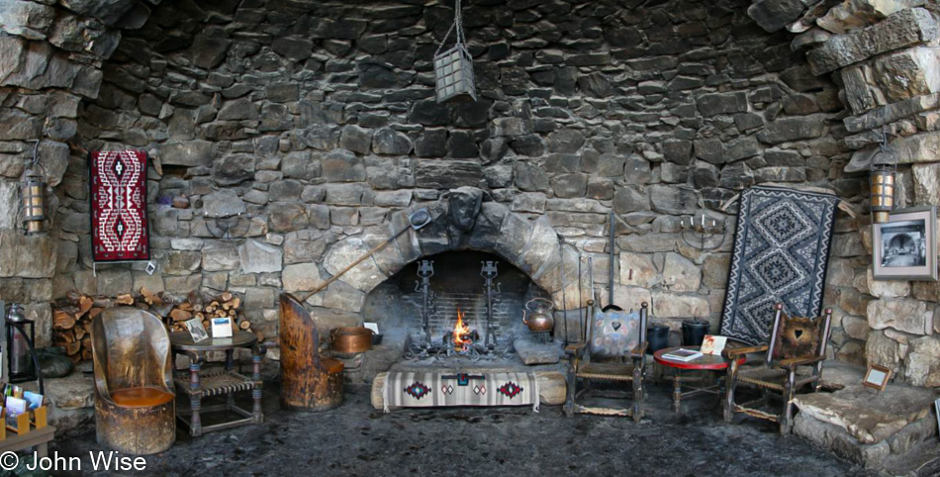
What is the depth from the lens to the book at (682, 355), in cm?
460.9
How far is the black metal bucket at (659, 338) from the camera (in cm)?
517.6
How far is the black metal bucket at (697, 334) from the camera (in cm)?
512.5
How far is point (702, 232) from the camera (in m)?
5.32
